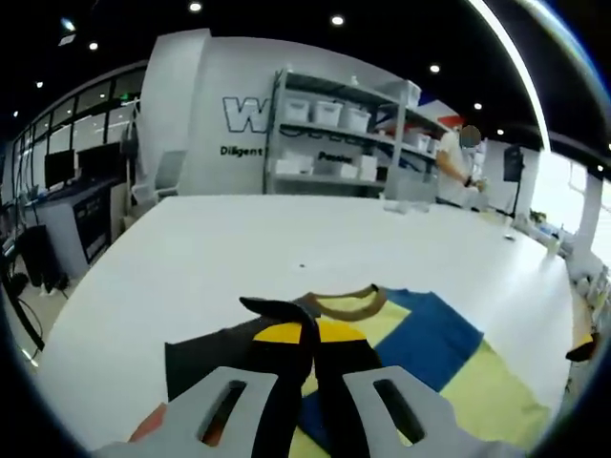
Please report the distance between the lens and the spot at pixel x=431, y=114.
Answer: 295.2 cm
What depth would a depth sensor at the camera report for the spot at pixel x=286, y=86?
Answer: 199.2 cm
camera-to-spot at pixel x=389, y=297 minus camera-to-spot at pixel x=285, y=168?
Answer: -168.8 cm
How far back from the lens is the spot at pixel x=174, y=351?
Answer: 16.6 cm
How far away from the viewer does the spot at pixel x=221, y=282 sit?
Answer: 30.9 cm
